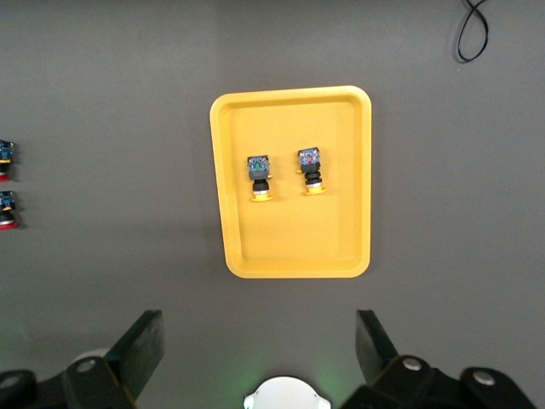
Q1. Is the yellow tray located at (294, 247) small enough across to fit a 16 in opening? Return a boolean.
A1. True

Q2. Let me know the depth of the yellow tray located at (294, 247). Reply in plain English.
A2. Estimated at 25 in.

